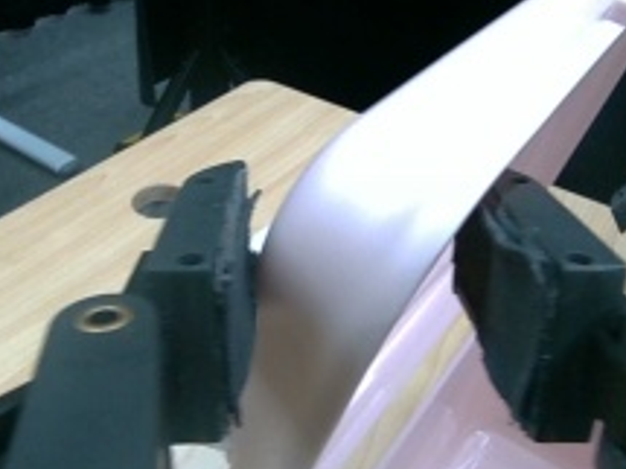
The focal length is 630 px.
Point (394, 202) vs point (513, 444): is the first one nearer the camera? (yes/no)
Yes
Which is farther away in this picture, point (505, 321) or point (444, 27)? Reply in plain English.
Measured from the camera, the farther of point (505, 321) and point (444, 27) is point (444, 27).
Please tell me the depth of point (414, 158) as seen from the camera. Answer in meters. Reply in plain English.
The range from the camera to point (414, 158) is 0.093 m.
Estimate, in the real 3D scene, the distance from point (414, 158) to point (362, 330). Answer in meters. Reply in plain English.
The straight-line distance between point (414, 158) and point (362, 330) is 0.026 m.
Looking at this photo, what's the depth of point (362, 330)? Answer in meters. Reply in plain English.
The depth of point (362, 330) is 0.089 m.
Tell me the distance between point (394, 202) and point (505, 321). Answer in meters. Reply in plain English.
Between point (394, 202) and point (505, 321), the distance is 0.023 m.
